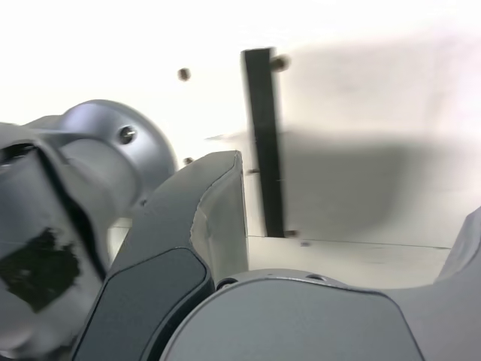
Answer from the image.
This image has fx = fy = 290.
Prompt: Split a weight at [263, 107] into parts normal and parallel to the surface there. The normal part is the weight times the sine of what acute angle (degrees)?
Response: around 89°

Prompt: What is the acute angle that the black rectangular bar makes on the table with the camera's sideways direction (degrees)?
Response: around 82°

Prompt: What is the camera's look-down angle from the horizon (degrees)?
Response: around 56°

